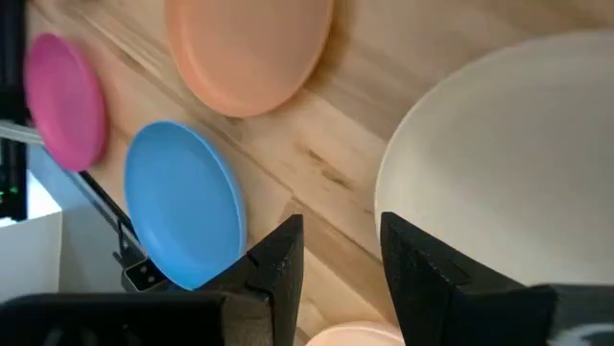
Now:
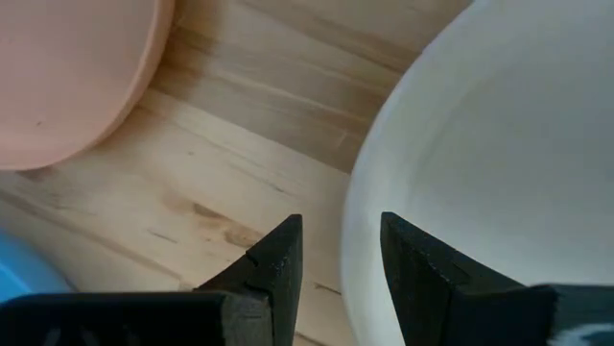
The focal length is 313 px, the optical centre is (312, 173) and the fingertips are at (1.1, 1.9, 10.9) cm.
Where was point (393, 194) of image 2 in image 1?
[412, 171]
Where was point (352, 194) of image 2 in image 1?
[385, 163]
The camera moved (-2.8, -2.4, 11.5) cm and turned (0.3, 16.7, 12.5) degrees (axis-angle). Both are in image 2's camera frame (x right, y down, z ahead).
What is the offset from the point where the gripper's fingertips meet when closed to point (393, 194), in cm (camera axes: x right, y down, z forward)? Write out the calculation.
In image 1: (412, 171)
Lens distortion: small
With the camera's turn undone = (412, 171) rotated by (-0.3, -16.7, -12.5) degrees = (316, 162)
Disparity in x = 316 - 393 = -77 px
Pixels from centre = 316 - 312 = 4 px
Depth = (focal length · move right - pixels from centre · move ahead) / disparity = (313 · (-2.8) - 4 · 11.5) / (-77) = (-876.4 - 46) / (-77) = -922.4 / (-77) = 12.0 cm
Right of the camera = (x - centre x) · depth / focal length = (393 - 312) · 12.0 / 313 = 3.1 cm
Down from the camera = (y - centre y) · depth / focal length = (194 - 173) · 12.0 / 313 = 0.8 cm
From the fingertips = (right, down, depth) - fingertips = (3.1, 0.8, 12.0) - (1.1, 1.9, 10.9) = (2.0, -1.1, 1.1) cm
Between the fingers? maybe
